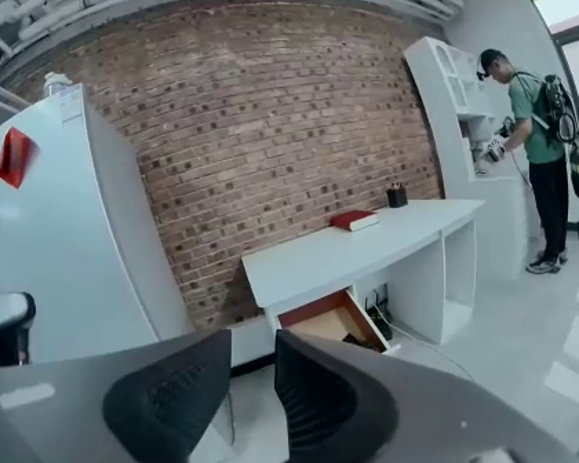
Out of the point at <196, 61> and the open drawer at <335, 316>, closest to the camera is the open drawer at <335, 316>.
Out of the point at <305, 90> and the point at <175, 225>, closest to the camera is the point at <175, 225>.
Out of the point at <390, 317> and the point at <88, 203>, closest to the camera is the point at <88, 203>.
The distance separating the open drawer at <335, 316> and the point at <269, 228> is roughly 24.3 inches.
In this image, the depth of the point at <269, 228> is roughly 47.6 inches.
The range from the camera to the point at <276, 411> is 35.1 inches.
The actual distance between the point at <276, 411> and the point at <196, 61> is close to 80.0 inches.
